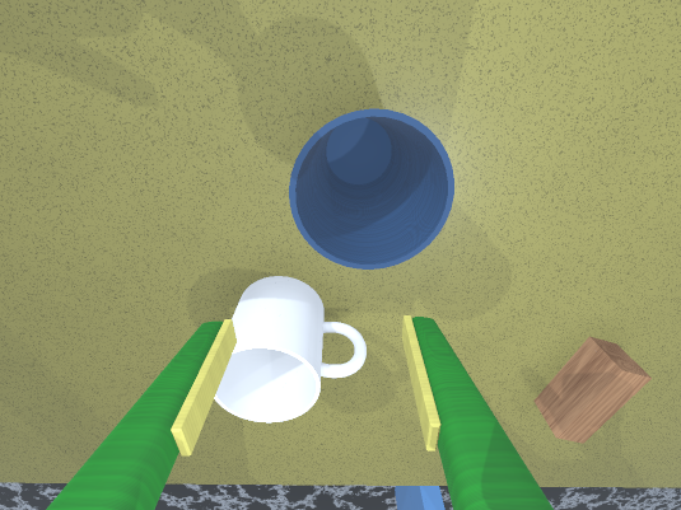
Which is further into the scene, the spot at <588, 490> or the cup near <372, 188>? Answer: The spot at <588, 490>
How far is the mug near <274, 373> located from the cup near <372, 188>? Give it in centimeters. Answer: 18.3 centimetres
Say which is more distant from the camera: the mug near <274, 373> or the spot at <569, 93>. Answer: The mug near <274, 373>
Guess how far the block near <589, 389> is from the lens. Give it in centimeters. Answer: 32.8 centimetres
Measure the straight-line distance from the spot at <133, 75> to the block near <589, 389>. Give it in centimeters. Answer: 46.6 centimetres
